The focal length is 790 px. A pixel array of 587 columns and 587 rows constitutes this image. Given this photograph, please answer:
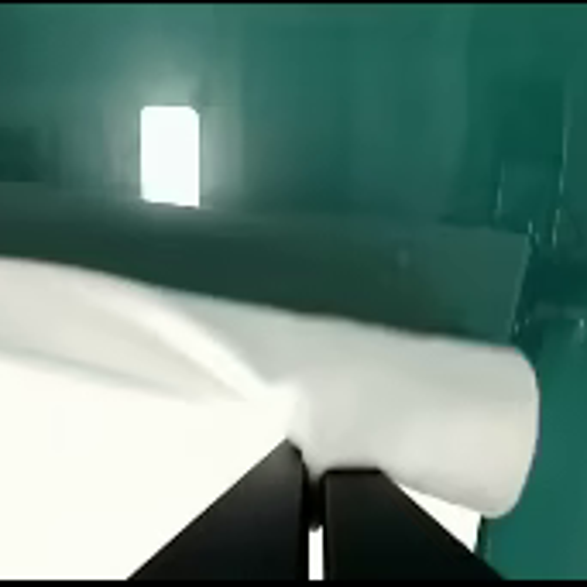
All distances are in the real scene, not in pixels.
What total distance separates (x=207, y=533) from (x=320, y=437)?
0.032 metres

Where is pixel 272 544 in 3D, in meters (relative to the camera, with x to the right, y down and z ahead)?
(-0.003, 0.036, 0.112)

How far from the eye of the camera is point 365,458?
0.138 metres

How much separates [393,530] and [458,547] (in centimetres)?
1.0

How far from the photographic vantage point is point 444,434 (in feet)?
0.449

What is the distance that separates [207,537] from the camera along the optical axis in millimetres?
113

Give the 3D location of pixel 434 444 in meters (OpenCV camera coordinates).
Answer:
(0.025, 0.026, 0.137)

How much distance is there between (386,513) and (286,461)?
1.13 inches

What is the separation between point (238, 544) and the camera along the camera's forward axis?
0.111 m

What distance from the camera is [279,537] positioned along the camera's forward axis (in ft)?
0.379

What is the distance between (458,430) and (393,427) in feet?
0.037

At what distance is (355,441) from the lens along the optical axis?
138 mm

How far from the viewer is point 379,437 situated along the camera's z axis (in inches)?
5.40

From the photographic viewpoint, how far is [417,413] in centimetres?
13.8

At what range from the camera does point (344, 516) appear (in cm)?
12.2

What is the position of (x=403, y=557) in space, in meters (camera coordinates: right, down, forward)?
(0.015, 0.036, 0.106)
